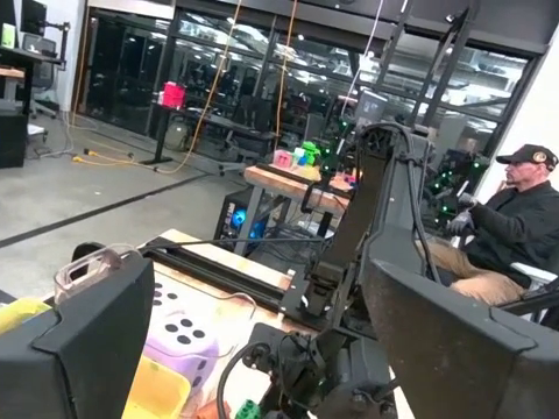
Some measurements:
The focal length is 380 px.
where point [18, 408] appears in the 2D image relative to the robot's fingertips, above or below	below
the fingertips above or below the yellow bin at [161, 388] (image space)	above
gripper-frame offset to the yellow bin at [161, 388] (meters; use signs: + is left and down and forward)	(0.092, 0.295, 0.254)
